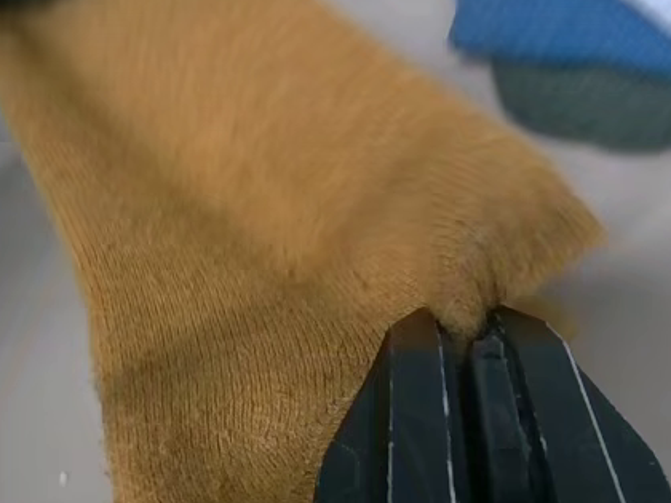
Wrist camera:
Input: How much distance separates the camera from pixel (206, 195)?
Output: I'd estimate 0.132 metres.
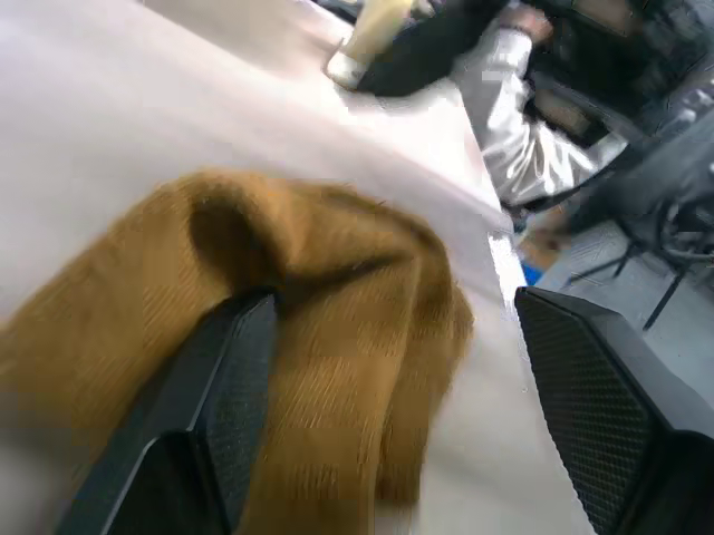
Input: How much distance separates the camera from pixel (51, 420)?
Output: I'd estimate 0.071 metres.
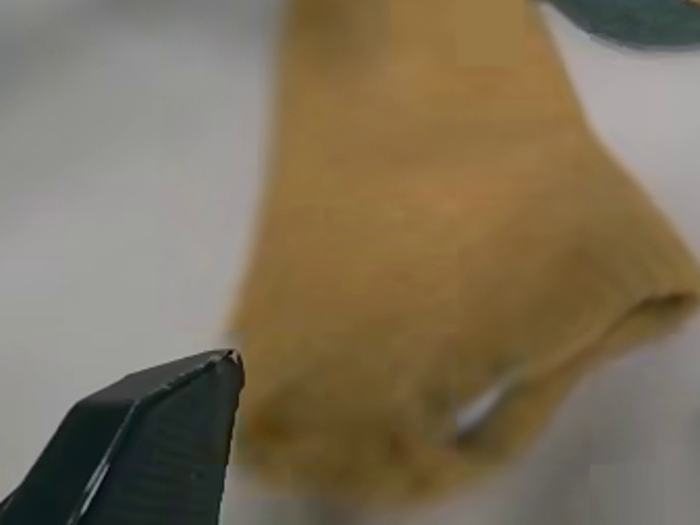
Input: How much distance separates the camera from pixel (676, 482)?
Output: I'd estimate 0.127 metres.
